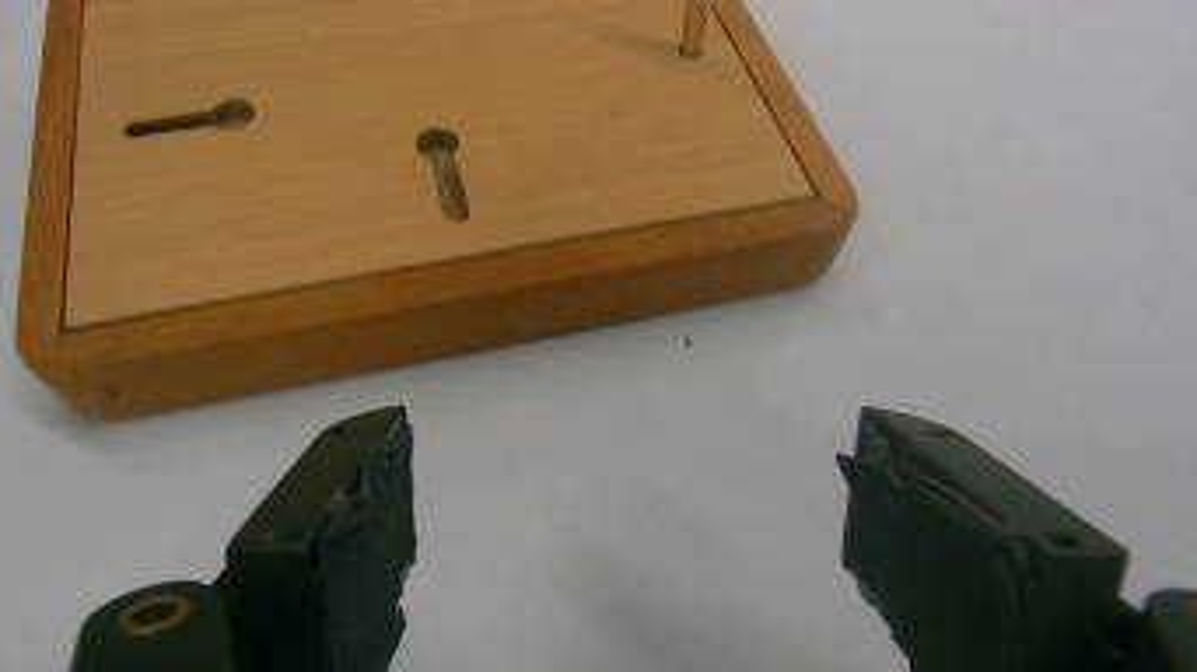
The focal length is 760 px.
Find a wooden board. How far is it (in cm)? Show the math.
Location: (253, 260)
Endpoints: (29, 208), (852, 208)
Size in the image = 852 - 29 = 823 px
Actual size: about 17.3 cm
Depth = focal length * actual size / size in the image = 760 * 17.3 / 823 = 16.0 cm
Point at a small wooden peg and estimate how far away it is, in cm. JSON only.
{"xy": [687, 43], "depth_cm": 18.3}
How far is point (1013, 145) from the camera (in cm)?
20.5
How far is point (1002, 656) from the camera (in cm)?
7.0
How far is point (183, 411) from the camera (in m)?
0.158
